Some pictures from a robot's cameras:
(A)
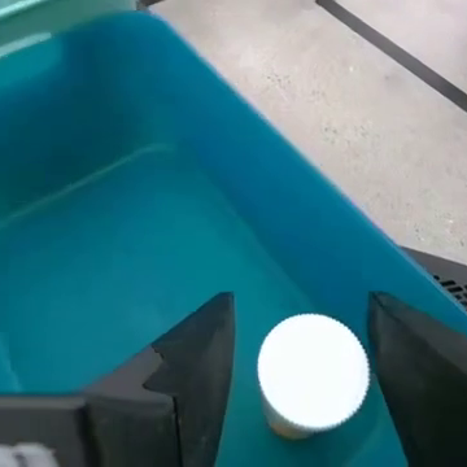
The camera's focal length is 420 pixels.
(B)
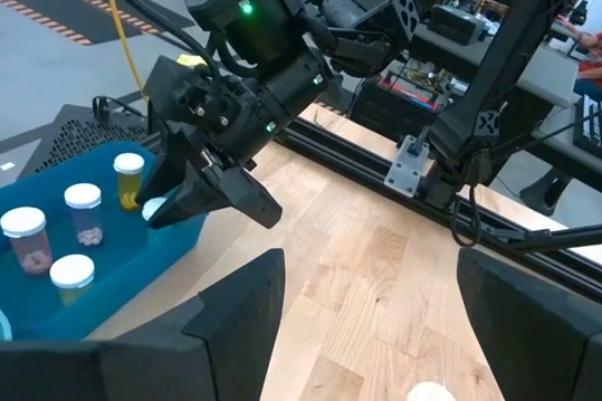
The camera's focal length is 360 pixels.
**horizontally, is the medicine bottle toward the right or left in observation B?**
Left.

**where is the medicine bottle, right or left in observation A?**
Right.

